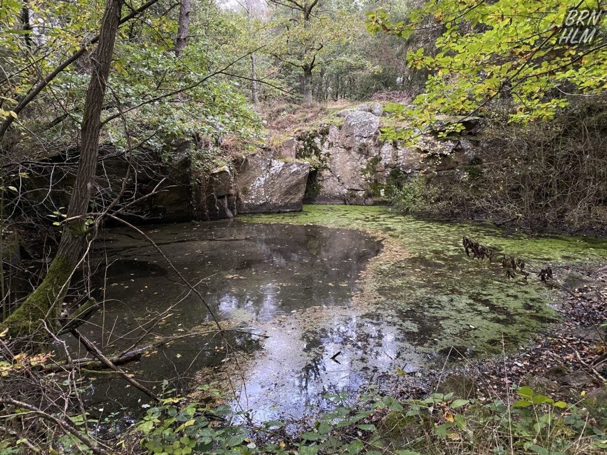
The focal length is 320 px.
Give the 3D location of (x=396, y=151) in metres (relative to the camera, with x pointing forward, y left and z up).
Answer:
(11.84, -3.50, 2.83)

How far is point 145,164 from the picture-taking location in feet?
23.2

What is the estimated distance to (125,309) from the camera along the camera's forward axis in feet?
13.2

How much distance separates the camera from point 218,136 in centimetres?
800

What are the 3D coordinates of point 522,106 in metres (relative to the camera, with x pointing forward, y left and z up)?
(3.82, -2.65, 1.46)

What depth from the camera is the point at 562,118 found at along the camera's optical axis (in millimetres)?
7273

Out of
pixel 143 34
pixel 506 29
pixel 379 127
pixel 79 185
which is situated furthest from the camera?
pixel 379 127

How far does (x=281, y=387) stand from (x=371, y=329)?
128cm

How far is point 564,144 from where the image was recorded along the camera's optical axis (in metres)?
7.31

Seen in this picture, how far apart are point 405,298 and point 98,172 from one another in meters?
7.04

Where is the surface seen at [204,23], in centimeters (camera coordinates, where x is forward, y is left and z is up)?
(942, 294, 607)

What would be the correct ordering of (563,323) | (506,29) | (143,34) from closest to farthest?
(506,29) → (563,323) → (143,34)

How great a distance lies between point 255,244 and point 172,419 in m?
5.62

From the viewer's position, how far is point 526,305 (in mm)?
3812

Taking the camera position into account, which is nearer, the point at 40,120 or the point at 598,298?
the point at 598,298

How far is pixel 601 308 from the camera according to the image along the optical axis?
3.38 meters

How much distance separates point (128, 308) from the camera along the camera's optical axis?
13.0ft

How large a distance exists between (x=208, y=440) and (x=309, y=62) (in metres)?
15.6

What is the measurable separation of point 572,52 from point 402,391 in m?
3.62

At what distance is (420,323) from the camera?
353 centimetres

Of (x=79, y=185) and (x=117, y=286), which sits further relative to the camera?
(x=117, y=286)

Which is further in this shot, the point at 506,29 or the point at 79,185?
the point at 506,29

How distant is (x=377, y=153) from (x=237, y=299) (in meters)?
9.53
